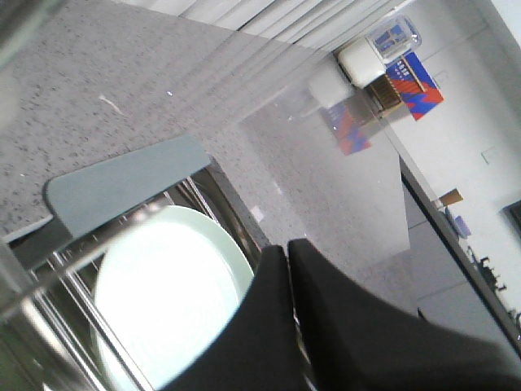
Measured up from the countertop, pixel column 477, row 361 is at 0.18 metres.
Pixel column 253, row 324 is 0.15 metres above the countertop.
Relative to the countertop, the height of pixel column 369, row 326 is 0.16 metres.
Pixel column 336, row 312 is 0.16 metres above the countertop.
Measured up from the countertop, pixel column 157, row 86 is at 0.00 metres.
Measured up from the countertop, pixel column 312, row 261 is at 0.15 metres.
